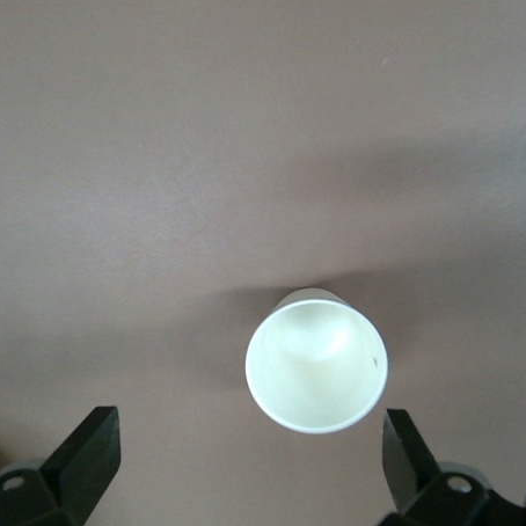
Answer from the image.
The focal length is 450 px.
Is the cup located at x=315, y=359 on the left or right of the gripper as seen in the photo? Looks like right.
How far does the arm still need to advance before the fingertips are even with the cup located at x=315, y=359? It's 15.1 cm.
